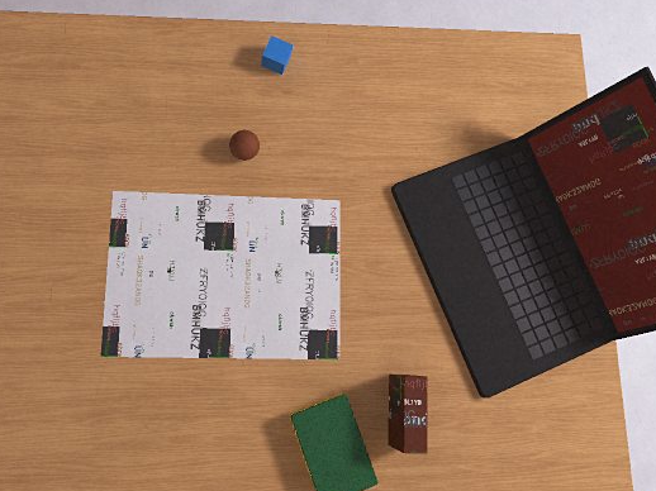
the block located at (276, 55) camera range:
86.0 centimeters
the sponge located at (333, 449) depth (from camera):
78.9 centimeters
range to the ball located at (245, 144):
82.5 centimeters
